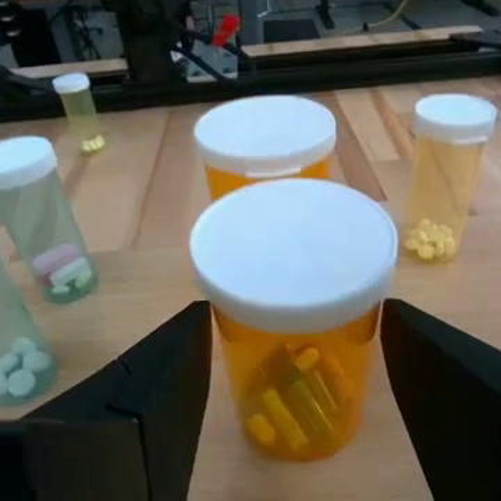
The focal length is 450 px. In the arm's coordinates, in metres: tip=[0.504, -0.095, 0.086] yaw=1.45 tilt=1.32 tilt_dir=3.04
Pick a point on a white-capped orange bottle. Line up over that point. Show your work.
White-capped orange bottle: pixel (292, 355)
Where the gripper would land: (306, 323)
Offset right in the image ≈ -0.003 m
Offset up in the image ≈ -0.015 m
Image right, in the arm's axes = (cos(yaw), sin(yaw)) = (cos(1.45), sin(1.45)) = (0.121, 0.993)
Image up, in the arm's axes = (-sin(yaw), cos(yaw)) = (-0.993, 0.121)
Move = offset right · image right + offset up · image up = -0.003 · (0.121, 0.993) + (-0.015) · (-0.993, 0.121) = (0.015, -0.005) m
Goal = tip + move = (0.504, -0.095) + (0.015, -0.005) = (0.519, -0.100) m
Length of the move = √(0.015² + (-0.005)²) = 0.016 m
Lined up already (within 0.02 m)? 0.016 < 0.02, so yes
